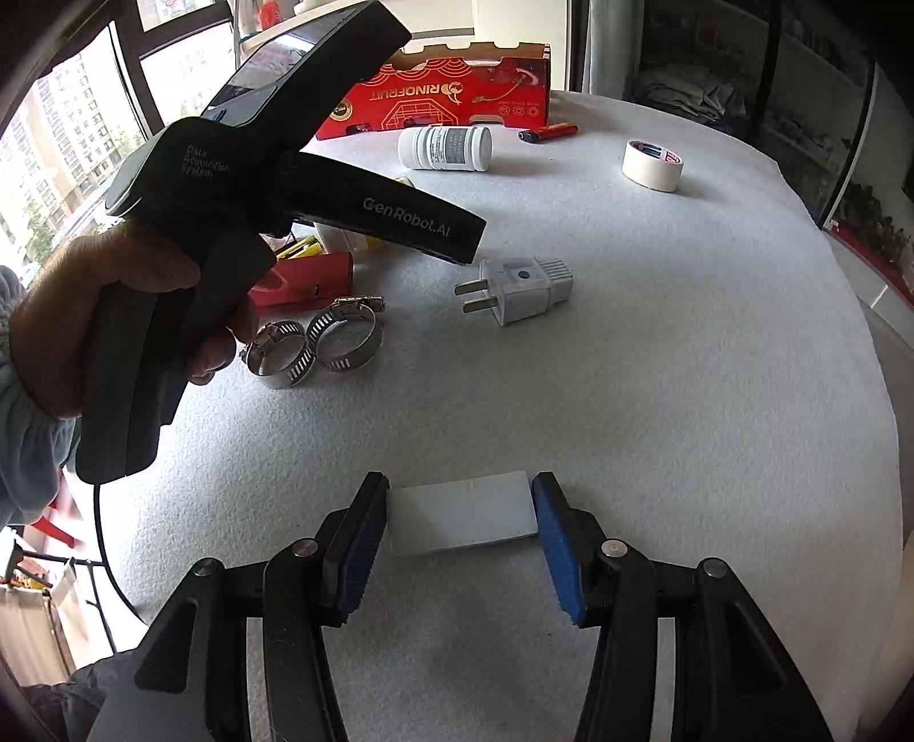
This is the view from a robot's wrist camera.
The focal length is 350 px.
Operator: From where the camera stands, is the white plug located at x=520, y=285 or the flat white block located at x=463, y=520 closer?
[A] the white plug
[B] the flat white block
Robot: B
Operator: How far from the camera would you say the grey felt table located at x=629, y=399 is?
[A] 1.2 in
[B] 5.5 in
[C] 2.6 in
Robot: B
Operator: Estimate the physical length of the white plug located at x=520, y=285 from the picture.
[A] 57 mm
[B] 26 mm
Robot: A
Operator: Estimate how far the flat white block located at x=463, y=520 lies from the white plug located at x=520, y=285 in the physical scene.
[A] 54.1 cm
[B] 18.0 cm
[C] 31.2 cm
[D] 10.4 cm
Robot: D
